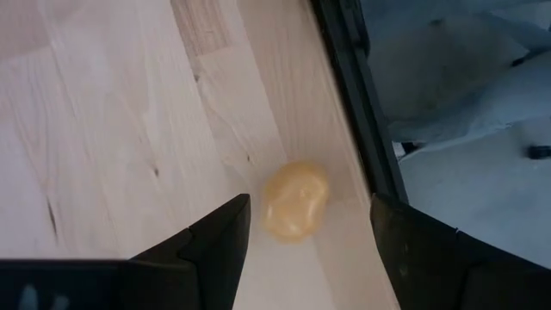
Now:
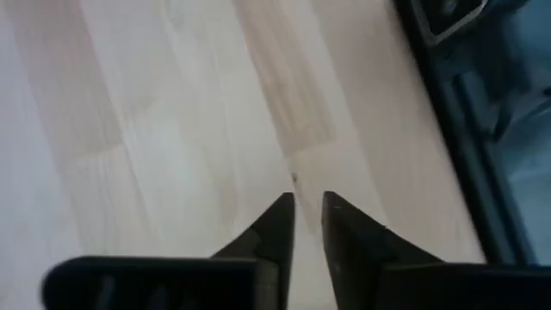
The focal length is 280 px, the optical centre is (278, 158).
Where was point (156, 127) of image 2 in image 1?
[79, 33]
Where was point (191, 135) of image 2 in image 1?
[110, 40]
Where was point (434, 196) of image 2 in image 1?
[311, 95]
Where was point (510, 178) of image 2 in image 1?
[373, 81]
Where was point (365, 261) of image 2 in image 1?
on the gripper
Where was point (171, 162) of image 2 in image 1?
[92, 62]
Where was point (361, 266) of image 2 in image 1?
on the gripper
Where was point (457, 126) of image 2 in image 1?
[334, 37]
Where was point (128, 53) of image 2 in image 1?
out of view
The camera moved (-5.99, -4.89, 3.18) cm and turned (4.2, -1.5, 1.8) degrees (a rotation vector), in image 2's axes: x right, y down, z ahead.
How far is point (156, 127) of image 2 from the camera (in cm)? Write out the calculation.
Match in image 1: (79, 33)
Lens distortion: small
With the camera's turn undone = (79, 33) rotated by (-4.2, 1.5, -1.8) degrees = (92, 65)
Parallax in x = 92 - 156 = -64 px
Pixels from centre = 92 - 278 = -186 px
Depth = (focal length · move right - pixels from centre · move ahead) / parallax = (280 · (-5.99) - (-186) · 3.18) / (-64) = (-1677.2 - (-591.48)) / (-64) = -1085.72 / (-64) = 17.0 cm
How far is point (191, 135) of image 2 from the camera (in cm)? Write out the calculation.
Match in image 1: (110, 40)
Lens distortion: small
With the camera's turn undone = (110, 40) rotated by (-4.2, 1.5, -1.8) degrees = (121, 70)
Parallax in x = 121 - 191 = -70 px
Pixels from centre = 121 - 278 = -157 px
Depth = (focal length · move right - pixels from centre · move ahead) / parallax = (280 · (-5.99) - (-157) · 3.18) / (-70) = (-1677.2 - (-499.26)) / (-70) = -1177.94 / (-70) = 16.8 cm
